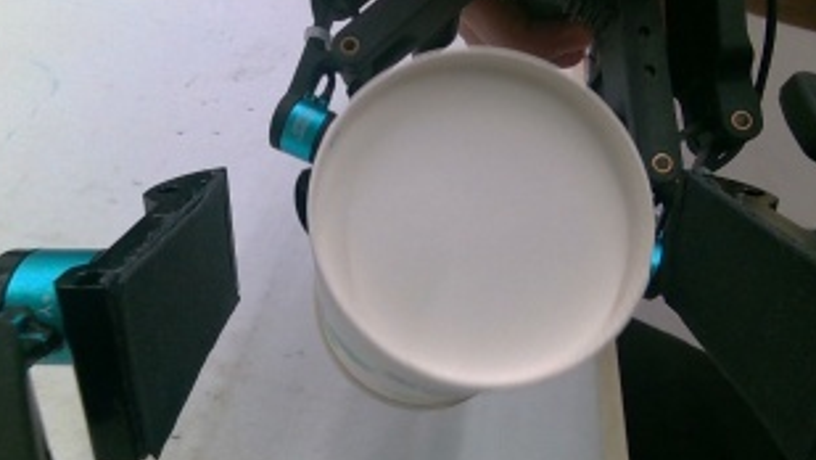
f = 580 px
the paper cup grip opening = 5.3 cm
